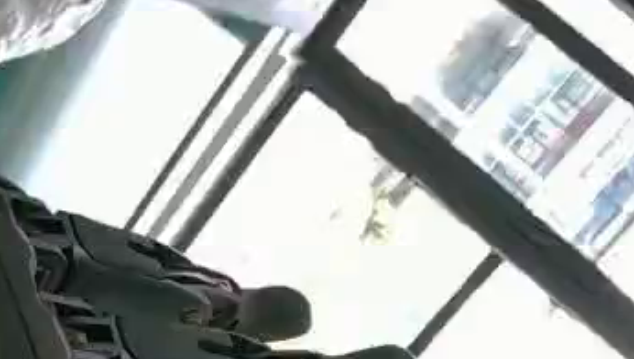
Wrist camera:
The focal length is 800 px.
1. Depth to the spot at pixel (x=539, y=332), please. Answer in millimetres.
2864 millimetres.
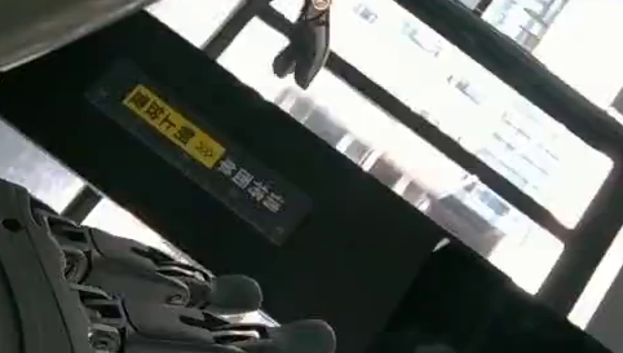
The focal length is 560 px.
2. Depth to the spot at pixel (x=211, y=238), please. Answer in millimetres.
468 millimetres.
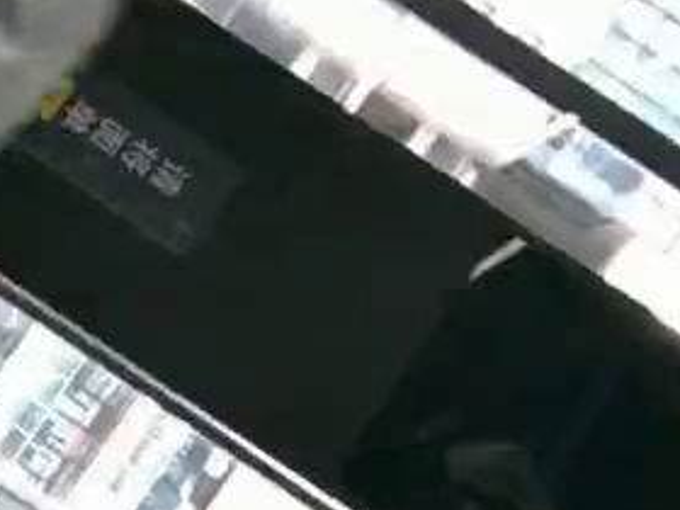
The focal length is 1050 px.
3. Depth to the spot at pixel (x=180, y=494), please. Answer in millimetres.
2837 millimetres.
